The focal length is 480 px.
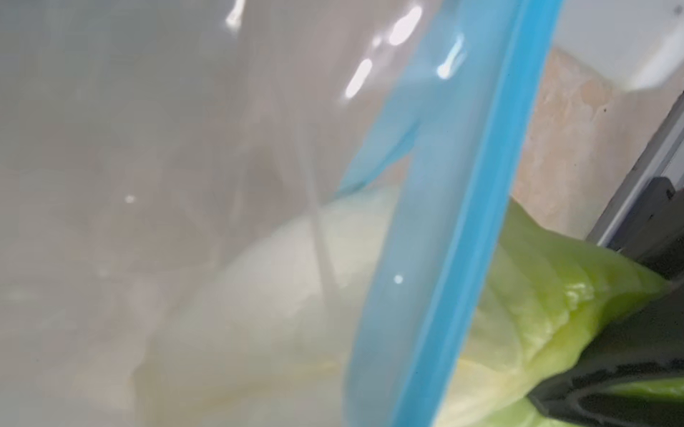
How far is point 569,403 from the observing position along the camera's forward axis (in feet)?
0.425

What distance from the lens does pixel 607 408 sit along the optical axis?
127 millimetres

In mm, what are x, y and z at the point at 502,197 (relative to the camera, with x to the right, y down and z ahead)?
(25, -2, 74)

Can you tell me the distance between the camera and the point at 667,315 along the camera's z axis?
113 millimetres

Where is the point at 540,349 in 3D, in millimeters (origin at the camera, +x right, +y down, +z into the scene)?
(50, 32, 122)

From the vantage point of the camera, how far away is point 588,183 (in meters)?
0.390

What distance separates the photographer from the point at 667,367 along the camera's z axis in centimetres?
11.4

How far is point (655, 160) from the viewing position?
426 mm

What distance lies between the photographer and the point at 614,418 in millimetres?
127

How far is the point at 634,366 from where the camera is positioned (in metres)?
0.118

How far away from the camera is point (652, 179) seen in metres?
0.421
